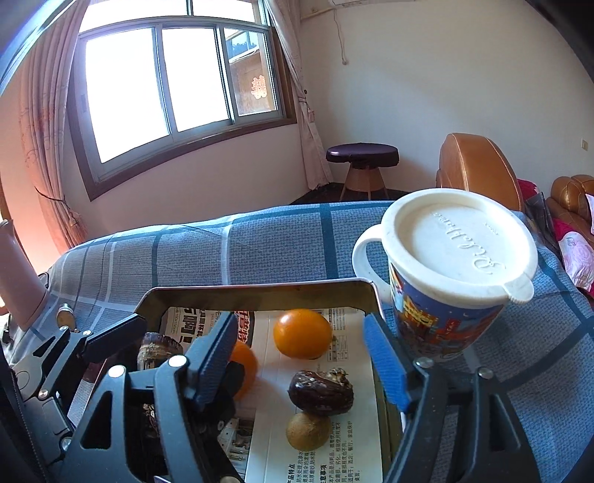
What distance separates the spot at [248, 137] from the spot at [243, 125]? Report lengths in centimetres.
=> 10.9 cm.
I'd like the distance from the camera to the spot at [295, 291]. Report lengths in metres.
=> 0.170 m.
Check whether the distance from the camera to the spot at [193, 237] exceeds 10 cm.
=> Yes.
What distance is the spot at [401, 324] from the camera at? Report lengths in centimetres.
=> 13.6 cm.
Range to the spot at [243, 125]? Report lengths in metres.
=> 1.501 m.
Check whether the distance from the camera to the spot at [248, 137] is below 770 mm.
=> No.
